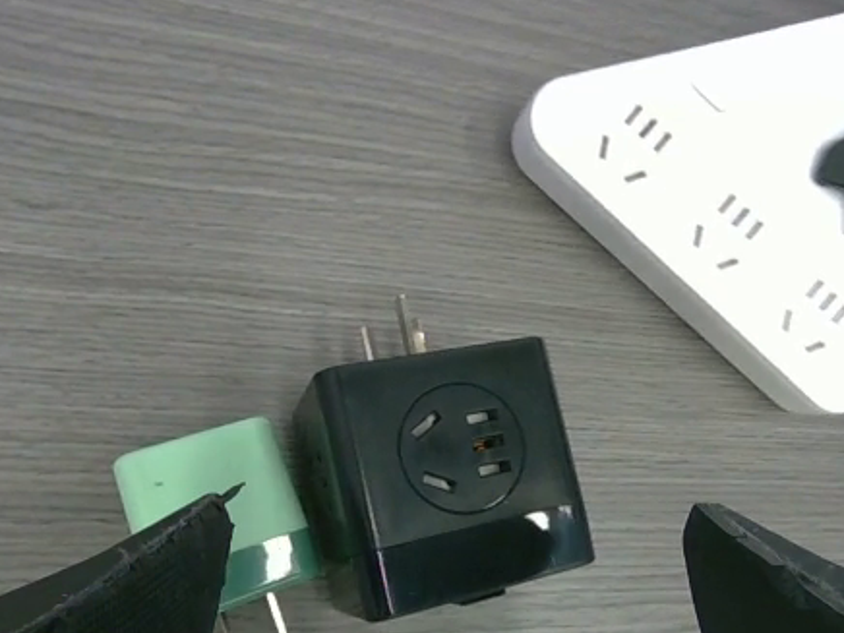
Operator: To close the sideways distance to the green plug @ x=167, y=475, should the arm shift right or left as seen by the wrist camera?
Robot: left
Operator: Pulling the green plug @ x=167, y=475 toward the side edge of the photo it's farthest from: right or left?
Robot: right
